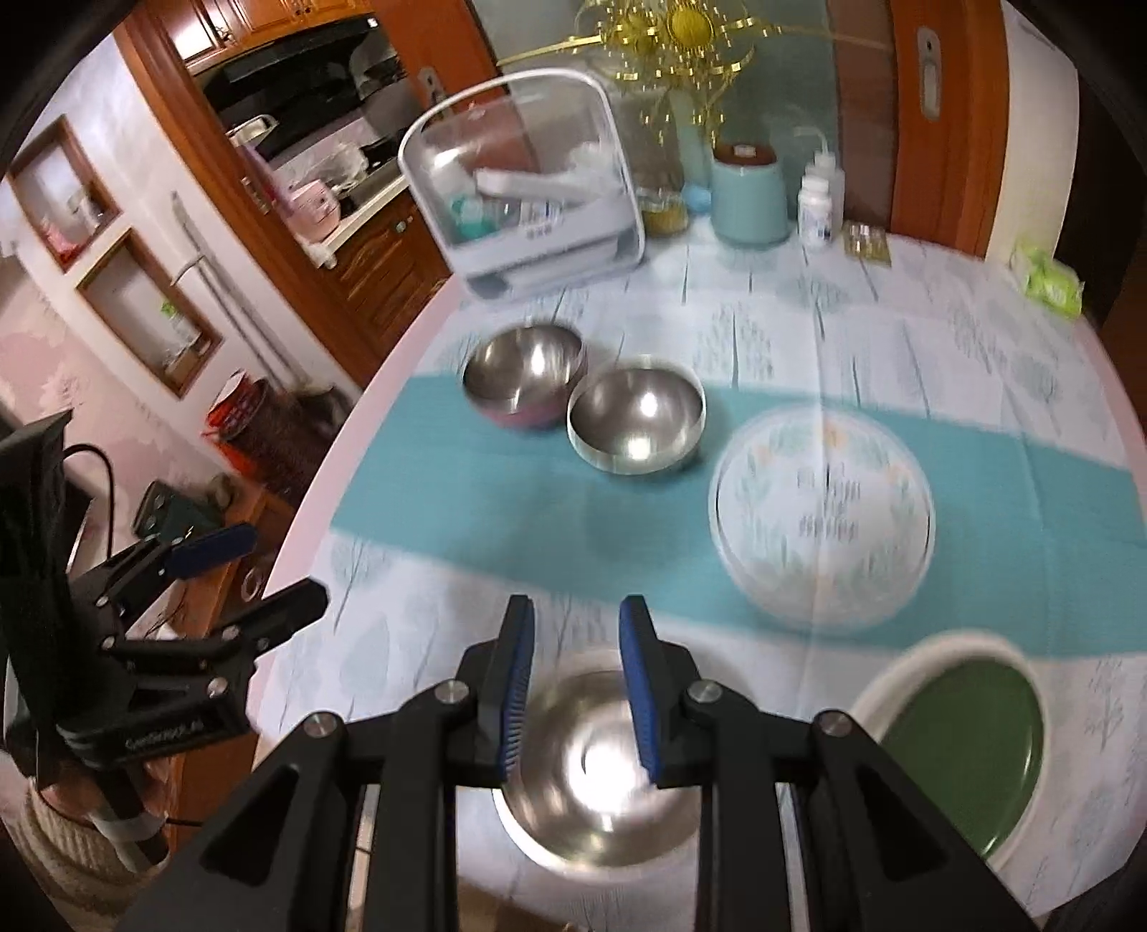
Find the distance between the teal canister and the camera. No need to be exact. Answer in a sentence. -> The distance from the camera to the teal canister is 45 centimeters.
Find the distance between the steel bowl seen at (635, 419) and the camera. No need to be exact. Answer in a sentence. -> The distance from the camera to the steel bowl seen at (635, 419) is 36 centimeters.
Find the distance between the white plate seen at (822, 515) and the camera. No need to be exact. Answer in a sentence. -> The distance from the camera to the white plate seen at (822, 515) is 31 centimeters.
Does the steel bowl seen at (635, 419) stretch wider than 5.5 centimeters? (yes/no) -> yes
